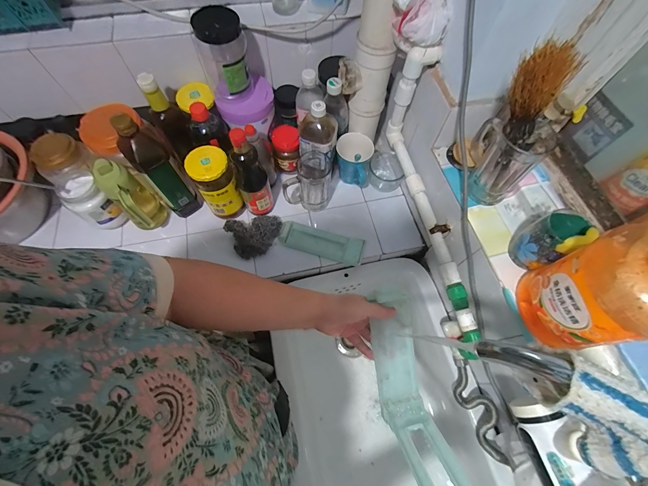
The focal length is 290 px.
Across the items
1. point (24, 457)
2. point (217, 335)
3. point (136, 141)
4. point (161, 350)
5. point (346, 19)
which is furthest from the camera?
point (346, 19)

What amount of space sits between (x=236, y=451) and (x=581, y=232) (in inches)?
19.54

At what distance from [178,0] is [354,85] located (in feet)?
1.31

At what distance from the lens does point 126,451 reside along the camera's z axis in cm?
19.5

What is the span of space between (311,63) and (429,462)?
3.353 feet

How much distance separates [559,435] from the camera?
37.0 cm

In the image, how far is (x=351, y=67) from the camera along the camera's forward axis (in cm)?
57.6

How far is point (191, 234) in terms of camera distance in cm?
71.5

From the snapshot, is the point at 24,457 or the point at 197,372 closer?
the point at 24,457

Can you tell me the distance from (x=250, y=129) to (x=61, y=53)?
37.8cm

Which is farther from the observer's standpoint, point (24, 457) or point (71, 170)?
point (71, 170)

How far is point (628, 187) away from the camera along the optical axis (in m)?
0.45

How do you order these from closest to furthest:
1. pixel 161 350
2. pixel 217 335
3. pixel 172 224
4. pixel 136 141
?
pixel 161 350 → pixel 217 335 → pixel 136 141 → pixel 172 224

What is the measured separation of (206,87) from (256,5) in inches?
7.96

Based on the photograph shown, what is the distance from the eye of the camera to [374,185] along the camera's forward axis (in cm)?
76.5

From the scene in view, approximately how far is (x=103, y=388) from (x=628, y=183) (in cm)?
69.7

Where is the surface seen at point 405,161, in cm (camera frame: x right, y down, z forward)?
(18.2, -18.2, 65.1)

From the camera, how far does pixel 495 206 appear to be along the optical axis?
1.777 ft

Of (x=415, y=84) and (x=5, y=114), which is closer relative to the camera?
(x=415, y=84)

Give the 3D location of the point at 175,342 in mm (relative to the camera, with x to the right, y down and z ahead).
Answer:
(-139, 93, 273)

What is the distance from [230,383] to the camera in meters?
0.32

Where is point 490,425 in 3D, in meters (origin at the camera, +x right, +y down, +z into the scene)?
(0.312, 0.342, 0.549)

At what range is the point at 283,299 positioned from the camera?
392mm
